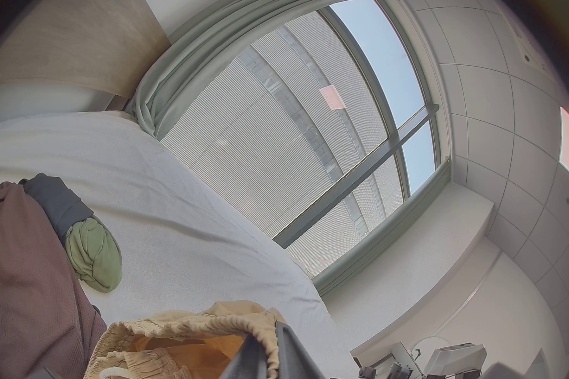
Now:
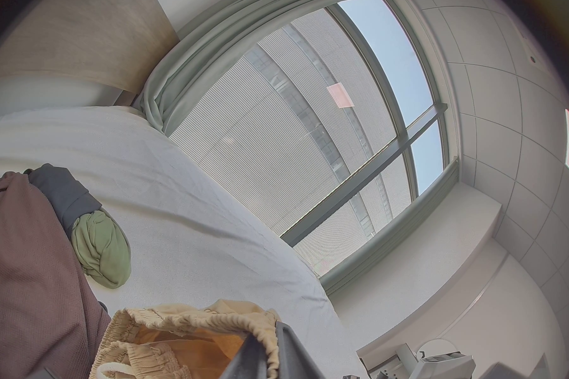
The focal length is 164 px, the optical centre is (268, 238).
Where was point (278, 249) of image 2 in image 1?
[270, 252]
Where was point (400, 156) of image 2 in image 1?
[392, 157]
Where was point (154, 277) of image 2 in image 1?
[144, 282]
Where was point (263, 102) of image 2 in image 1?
[254, 105]
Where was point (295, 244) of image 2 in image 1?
[288, 246]
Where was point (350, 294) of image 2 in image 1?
[344, 294]
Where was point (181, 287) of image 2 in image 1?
[171, 291]
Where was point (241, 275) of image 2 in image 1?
[231, 278]
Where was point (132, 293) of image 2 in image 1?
[124, 297]
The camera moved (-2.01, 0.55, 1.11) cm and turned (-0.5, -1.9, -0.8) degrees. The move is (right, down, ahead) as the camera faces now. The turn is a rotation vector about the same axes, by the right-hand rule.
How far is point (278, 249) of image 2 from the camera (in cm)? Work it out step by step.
Same point in image 1: (270, 252)
Lens distortion: small
Without the rotation = (270, 252) rotated by (0.5, 1.9, 0.8) degrees = (275, 251)
Parallax in x = 275 - 278 = -3 px, too small to triangulate
Depth ≈ 111.4 cm
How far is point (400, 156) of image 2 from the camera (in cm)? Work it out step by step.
Same point in image 1: (392, 157)
Lens distortion: too large to triangulate
Depth ≈ 131.1 cm
